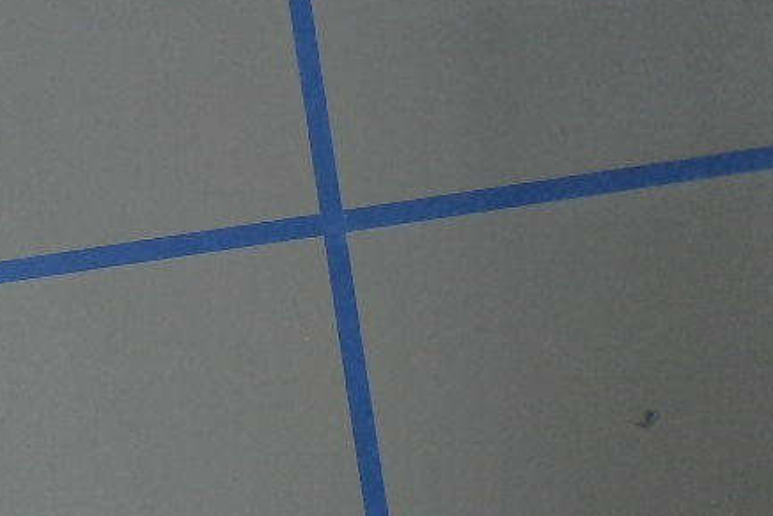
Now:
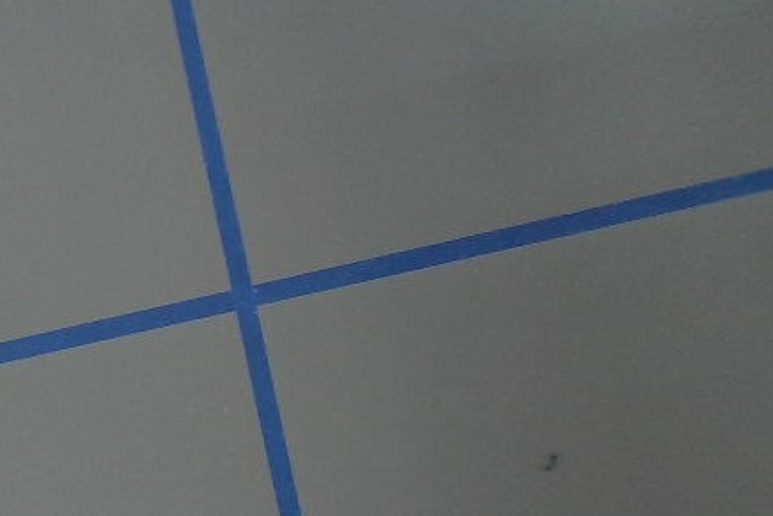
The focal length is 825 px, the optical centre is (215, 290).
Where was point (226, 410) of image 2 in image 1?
[304, 340]
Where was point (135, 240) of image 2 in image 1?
[220, 153]
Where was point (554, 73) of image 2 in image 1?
[682, 6]
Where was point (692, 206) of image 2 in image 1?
out of view
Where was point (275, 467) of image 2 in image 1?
[353, 403]
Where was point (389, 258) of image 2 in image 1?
[490, 191]
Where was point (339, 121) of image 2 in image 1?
[448, 41]
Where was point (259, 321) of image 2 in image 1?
[347, 249]
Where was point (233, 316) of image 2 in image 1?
[319, 241]
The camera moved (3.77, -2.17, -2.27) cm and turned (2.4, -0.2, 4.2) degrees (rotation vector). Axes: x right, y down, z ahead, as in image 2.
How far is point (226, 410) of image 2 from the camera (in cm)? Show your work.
In image 1: (304, 340)
Lens distortion: small
With the camera's turn undone = (304, 340) rotated by (-2.4, 0.2, -4.2) degrees = (312, 368)
Shift in x = 312 - 226 = 86 px
Pixels from centre = 312 - 215 = 97 px
Depth = (focal length * move right - pixels from centre * move ahead) / shift = (825 * 3.77 - 97 * (-2.27)) / 86 = (3110.25 - (-220.19)) / 86 = 3330.44 / 86 = 38.7 cm
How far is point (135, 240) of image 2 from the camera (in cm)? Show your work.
In image 1: (220, 153)
Lens distortion: small
With the camera's turn undone = (220, 153) rotated by (-2.4, 0.2, -4.2) degrees = (214, 188)
Shift in x = 214 - 135 = 79 px
Pixels from centre = 214 - 215 = -1 px
Depth = (focal length * move right - pixels from centre * move ahead) / shift = (825 * 3.77 - (-1) * (-2.27)) / 79 = (3110.25 - 2.27) / 79 = 3107.98 / 79 = 39.3 cm
